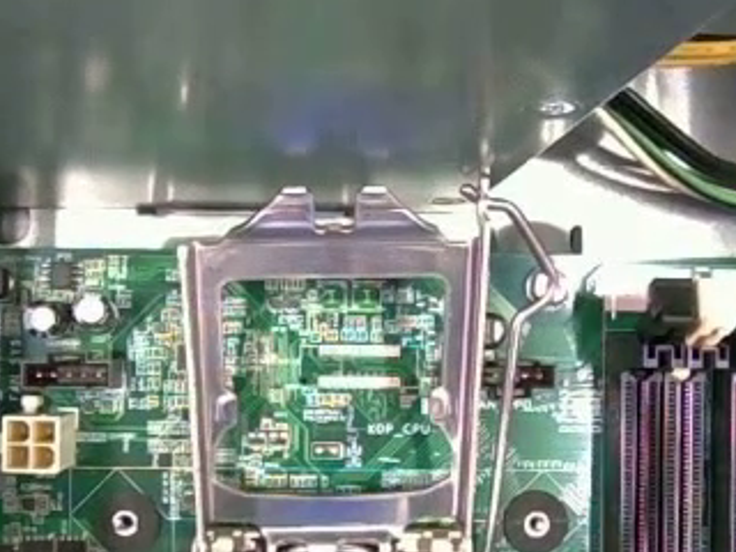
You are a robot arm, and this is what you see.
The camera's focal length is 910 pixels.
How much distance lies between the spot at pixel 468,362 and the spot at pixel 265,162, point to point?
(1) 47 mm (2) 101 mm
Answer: (1)
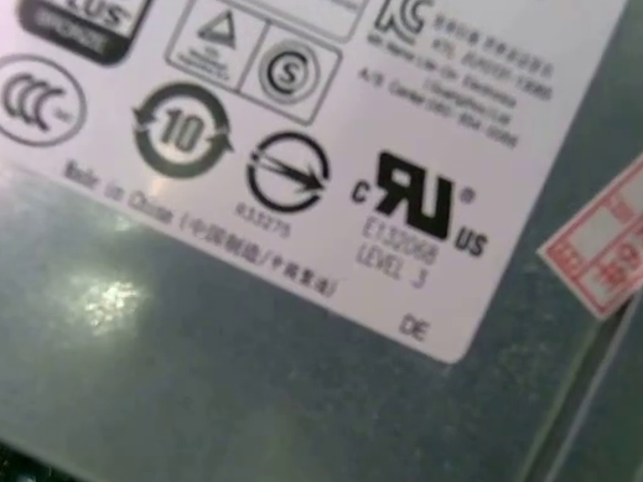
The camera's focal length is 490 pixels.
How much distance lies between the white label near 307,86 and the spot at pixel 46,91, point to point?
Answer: 19 mm
